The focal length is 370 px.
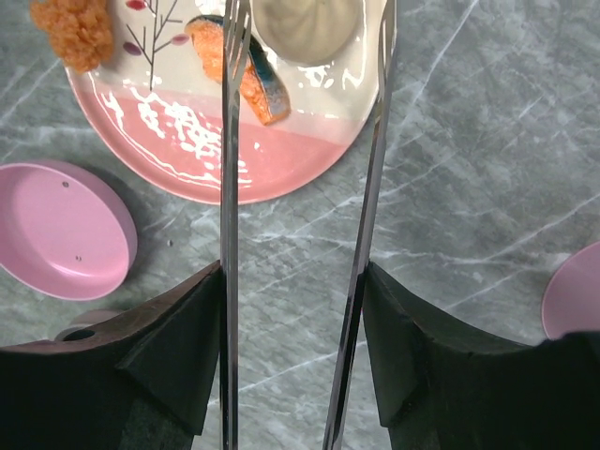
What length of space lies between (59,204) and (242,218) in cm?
13.8

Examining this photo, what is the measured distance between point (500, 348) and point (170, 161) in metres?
0.244

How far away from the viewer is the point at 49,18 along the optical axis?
0.663 feet

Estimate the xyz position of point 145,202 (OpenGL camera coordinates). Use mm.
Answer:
(-122, 15, -278)

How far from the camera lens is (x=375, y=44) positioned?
218mm

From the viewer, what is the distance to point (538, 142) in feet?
0.769

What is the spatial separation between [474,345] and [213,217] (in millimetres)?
233

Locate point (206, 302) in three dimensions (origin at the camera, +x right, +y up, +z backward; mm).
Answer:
(-31, -25, -115)

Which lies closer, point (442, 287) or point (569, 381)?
point (569, 381)

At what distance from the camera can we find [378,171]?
0.248 metres

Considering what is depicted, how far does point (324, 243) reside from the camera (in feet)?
0.887

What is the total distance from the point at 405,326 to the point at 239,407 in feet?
0.947

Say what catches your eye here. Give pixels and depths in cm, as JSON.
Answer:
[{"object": "beige ball", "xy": [305, 28], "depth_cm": 19.9}]

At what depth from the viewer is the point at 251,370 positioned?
31.0cm

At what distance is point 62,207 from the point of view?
275mm

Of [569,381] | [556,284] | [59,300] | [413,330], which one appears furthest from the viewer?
[59,300]

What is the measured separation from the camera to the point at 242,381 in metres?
0.314

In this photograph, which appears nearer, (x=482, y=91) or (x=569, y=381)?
(x=569, y=381)
